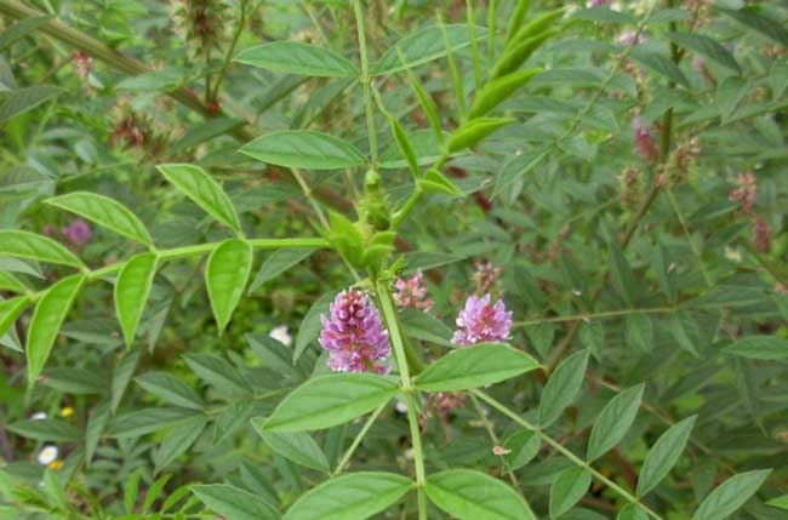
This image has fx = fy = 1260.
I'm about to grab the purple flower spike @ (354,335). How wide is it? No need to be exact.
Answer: 2 centimetres, roughly.
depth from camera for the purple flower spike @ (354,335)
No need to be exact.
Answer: The purple flower spike @ (354,335) sits about 43 centimetres away.
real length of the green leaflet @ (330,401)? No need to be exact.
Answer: 4 centimetres, roughly.
